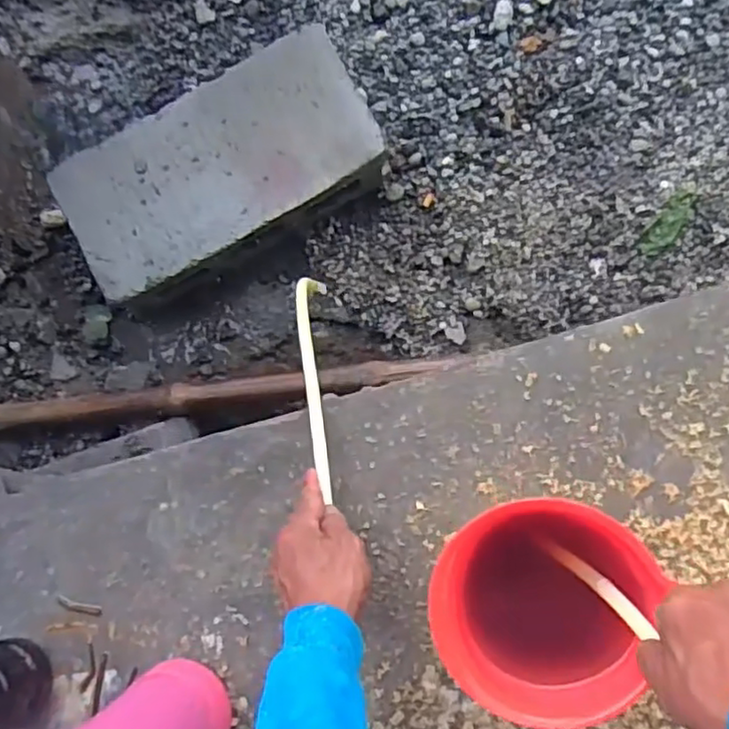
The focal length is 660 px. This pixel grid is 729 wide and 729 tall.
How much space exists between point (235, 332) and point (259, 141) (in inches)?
10.33

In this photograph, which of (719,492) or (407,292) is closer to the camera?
(719,492)

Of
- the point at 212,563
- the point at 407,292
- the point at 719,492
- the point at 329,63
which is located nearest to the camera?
the point at 719,492

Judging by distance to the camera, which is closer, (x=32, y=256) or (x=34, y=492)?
(x=34, y=492)

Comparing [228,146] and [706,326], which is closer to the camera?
[706,326]

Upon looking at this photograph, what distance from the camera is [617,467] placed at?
1.818ft

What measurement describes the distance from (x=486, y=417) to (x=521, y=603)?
0.501 ft

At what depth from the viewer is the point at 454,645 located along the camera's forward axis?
442 mm

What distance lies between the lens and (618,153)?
34.65 inches

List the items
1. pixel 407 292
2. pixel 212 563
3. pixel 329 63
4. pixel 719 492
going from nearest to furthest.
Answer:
pixel 719 492 → pixel 212 563 → pixel 329 63 → pixel 407 292

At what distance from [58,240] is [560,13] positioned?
748mm

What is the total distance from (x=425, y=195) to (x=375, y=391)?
0.403 m

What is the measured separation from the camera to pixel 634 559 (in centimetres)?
43.8

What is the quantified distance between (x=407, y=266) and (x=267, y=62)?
12.14 inches

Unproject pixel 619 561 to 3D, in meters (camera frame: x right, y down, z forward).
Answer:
(0.170, 0.131, 0.444)

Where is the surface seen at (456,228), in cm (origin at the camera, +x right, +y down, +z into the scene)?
(12.4, -18.2, 89.4)

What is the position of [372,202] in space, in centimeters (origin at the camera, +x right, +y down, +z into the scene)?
(1.1, -22.1, 90.3)

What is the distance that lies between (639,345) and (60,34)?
35.78 inches

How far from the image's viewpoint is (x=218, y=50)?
0.911m

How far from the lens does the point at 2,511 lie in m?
0.655

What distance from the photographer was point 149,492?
2.027 feet

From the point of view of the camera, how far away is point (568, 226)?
0.888m

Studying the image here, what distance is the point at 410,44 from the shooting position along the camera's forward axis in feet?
2.854
